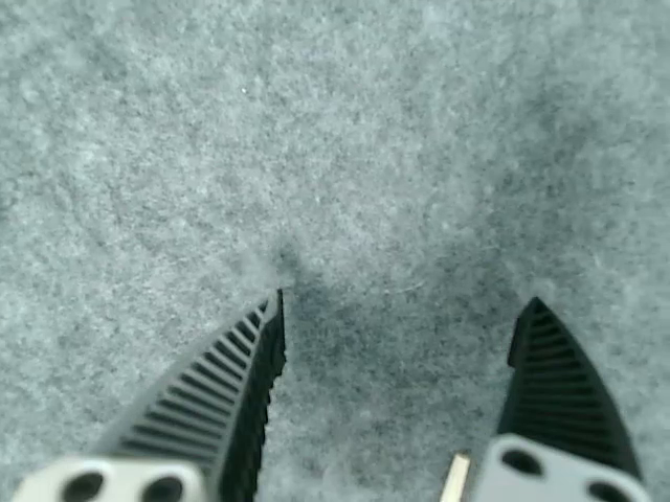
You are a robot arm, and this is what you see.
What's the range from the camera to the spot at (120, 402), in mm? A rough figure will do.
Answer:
Close to 136 millimeters.
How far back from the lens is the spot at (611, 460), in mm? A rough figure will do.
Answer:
Estimated at 72 millimeters.
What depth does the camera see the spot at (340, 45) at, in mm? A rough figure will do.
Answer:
The spot at (340, 45) sits about 116 millimeters away.
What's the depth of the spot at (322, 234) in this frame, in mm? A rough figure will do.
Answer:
Depth: 127 millimeters.
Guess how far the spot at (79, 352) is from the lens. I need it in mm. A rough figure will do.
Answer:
Estimated at 132 millimeters.
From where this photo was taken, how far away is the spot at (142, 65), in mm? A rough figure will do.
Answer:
Estimated at 116 millimeters.
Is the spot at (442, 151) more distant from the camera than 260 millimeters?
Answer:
No.
